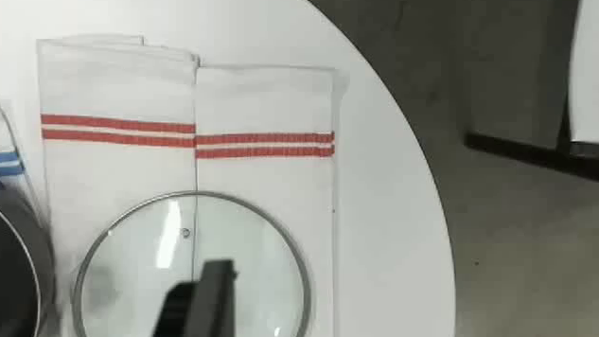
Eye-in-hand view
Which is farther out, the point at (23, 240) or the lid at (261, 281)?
lid at (261, 281)

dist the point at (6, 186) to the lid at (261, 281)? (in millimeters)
275

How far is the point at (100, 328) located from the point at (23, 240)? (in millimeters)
158

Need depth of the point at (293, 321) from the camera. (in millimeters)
745

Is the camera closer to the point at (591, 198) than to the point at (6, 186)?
no

